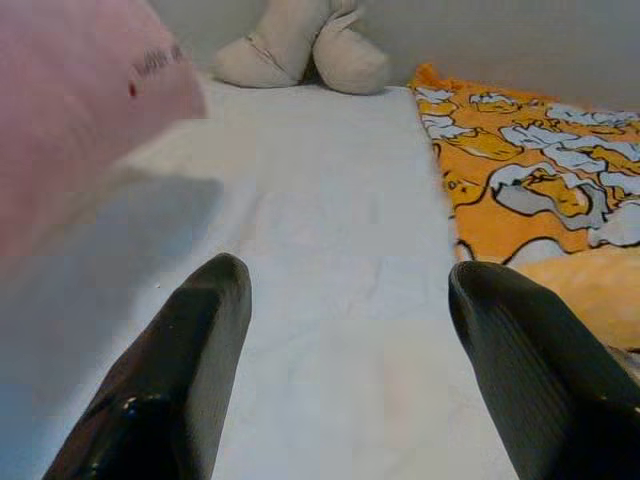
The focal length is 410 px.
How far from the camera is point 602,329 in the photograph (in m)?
0.312

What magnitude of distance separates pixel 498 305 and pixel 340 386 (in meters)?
0.221

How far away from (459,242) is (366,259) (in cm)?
11.3

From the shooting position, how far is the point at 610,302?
31.1cm

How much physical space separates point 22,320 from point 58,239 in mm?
112

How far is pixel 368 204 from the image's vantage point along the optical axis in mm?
517

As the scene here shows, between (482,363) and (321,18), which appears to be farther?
(321,18)

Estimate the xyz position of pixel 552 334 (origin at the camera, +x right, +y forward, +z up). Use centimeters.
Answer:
(3.9, 6.6, -1.6)

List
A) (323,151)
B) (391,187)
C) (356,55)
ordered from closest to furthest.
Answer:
(391,187)
(323,151)
(356,55)

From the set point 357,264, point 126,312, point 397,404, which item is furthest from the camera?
point 357,264

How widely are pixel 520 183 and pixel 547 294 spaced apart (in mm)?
567

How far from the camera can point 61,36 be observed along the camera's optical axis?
11.30 inches

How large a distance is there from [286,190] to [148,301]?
25.1cm

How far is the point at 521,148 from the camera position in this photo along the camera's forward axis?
28.71 inches

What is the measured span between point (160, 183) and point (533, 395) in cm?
52.7

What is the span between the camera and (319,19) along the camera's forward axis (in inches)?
39.44

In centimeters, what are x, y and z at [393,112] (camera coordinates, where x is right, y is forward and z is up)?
(16.8, 89.3, 27.6)

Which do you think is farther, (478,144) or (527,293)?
(478,144)

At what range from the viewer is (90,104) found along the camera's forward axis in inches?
11.98

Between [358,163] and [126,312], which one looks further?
[358,163]

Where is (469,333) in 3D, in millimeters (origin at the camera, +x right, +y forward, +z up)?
(35, 93, -22)

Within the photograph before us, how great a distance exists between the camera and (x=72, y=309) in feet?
1.065

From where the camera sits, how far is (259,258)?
40.1 centimetres
